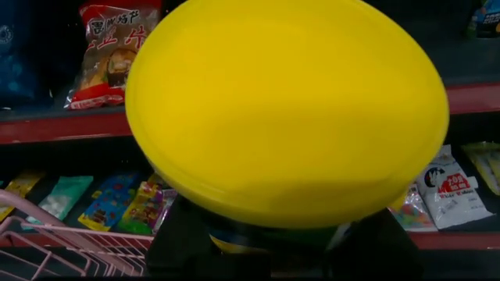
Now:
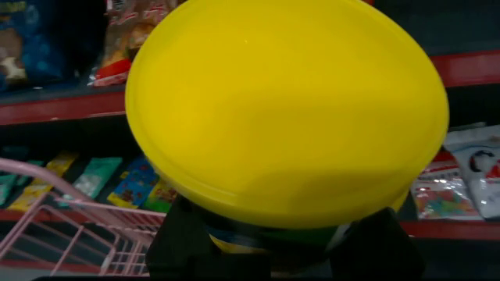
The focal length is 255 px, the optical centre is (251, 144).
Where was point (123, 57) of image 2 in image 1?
[101, 81]
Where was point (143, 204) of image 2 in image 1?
[116, 224]
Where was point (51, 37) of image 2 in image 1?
[24, 57]
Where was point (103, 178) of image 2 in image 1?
[72, 198]
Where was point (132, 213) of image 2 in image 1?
[107, 236]
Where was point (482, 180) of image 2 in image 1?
[436, 195]
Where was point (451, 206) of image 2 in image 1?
[411, 219]
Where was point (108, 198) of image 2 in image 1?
[79, 219]
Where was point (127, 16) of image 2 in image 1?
[107, 41]
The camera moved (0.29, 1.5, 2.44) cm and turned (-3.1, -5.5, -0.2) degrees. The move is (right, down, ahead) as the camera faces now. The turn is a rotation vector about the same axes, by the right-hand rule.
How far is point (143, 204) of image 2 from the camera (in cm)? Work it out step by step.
Same point in image 1: (116, 224)
Lens distortion: small
With the camera's turn undone = (116, 224) rotated by (3.1, 5.5, 0.2) degrees = (147, 206)
Disparity in x = 147 - 143 = 4 px, too small to triangulate
Estimated depth ≈ 78.2 cm
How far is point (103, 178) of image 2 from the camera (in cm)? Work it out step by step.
Same point in image 1: (72, 198)
Lens distortion: small
With the camera's turn undone = (72, 198) rotated by (3.1, 5.5, 0.2) degrees = (108, 180)
Disparity in x = 108 - 103 = 5 px, too small to triangulate
Estimated depth ≈ 91.8 cm
